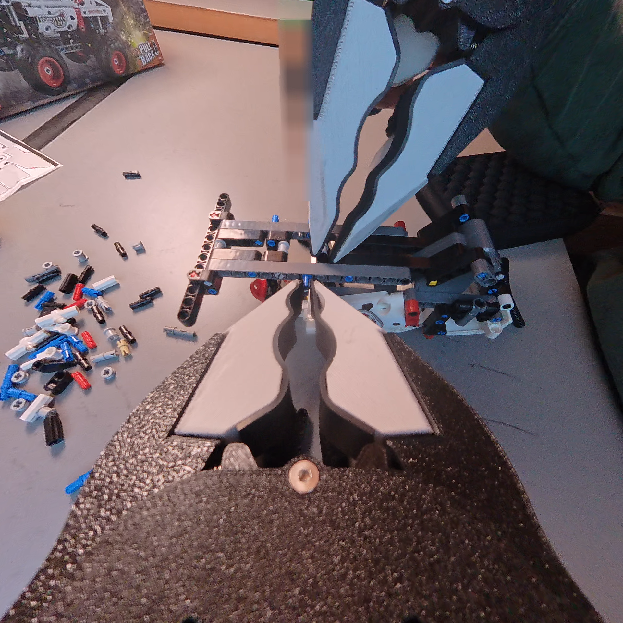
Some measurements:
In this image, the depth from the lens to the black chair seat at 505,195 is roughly 0.266 m.
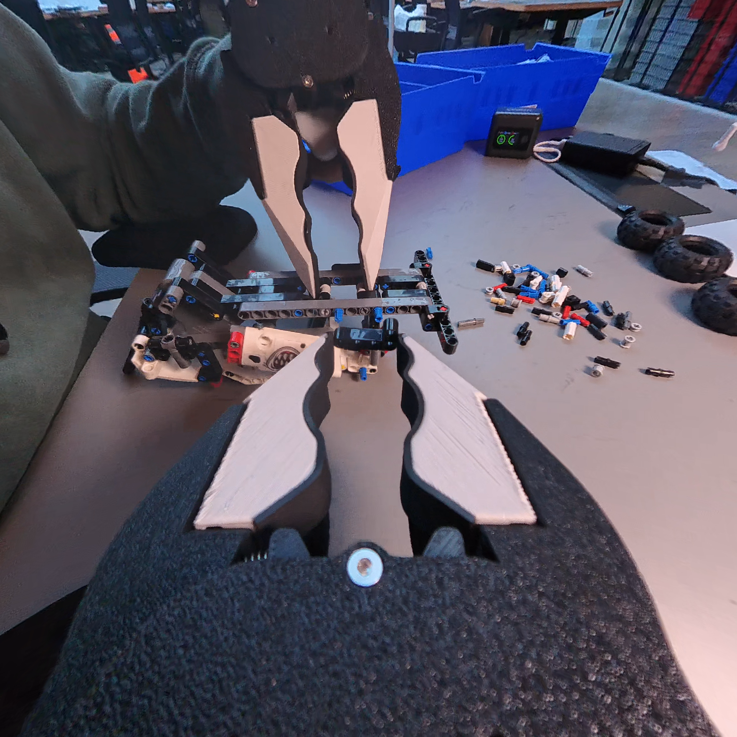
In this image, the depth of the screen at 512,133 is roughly 0.495 m.
